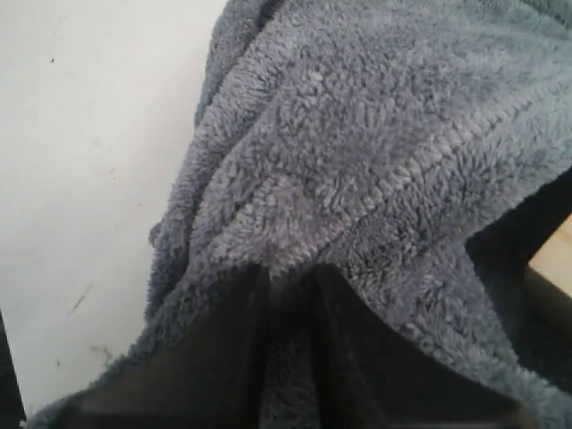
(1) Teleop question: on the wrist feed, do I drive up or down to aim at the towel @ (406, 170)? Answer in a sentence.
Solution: In the camera picture, the jaws need to travel toward the towel by going up.
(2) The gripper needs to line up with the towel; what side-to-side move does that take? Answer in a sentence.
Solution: Taken left-right from the claw, the towel is located 0.031m right.
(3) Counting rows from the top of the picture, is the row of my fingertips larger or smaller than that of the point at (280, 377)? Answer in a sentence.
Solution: The row number is smaller for the fingertips.
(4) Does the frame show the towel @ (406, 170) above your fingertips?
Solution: Yes.
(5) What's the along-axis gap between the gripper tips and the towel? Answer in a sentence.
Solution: Moving straight along its axis, the tool tip reaches the level of the towel after 0.012m.
